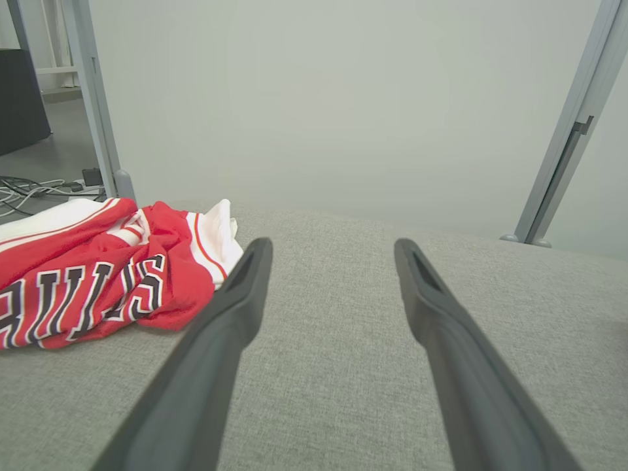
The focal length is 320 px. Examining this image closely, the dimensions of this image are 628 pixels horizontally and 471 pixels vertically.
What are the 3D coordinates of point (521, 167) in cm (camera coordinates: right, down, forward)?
(40.7, -13.4, 58.7)

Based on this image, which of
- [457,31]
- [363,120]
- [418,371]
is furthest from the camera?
[363,120]

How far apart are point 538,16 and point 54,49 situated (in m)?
3.461

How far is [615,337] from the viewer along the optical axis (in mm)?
235

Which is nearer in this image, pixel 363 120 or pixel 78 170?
pixel 363 120

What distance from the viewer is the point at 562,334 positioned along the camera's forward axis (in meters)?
0.239

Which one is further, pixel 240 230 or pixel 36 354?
pixel 240 230

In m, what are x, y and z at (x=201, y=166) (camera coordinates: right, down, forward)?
(-0.265, -0.164, 0.780)

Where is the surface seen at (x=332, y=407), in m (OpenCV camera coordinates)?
(0.012, 0.103, 0.193)

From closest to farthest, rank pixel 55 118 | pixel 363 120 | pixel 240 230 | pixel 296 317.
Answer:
pixel 296 317
pixel 240 230
pixel 363 120
pixel 55 118

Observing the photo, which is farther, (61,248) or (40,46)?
(40,46)

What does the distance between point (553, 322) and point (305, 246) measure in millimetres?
239

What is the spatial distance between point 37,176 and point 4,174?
149 millimetres

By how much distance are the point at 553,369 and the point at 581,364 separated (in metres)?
0.025

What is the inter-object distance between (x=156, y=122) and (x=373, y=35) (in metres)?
0.516

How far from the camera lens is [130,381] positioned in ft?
0.688

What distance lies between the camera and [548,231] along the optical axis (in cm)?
63.5

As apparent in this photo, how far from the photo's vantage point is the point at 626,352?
222 mm

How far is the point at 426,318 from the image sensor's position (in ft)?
0.246

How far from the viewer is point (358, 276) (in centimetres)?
30.3

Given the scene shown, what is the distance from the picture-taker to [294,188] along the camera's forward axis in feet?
2.435

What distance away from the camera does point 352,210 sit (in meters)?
0.727

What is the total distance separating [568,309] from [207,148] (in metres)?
0.728
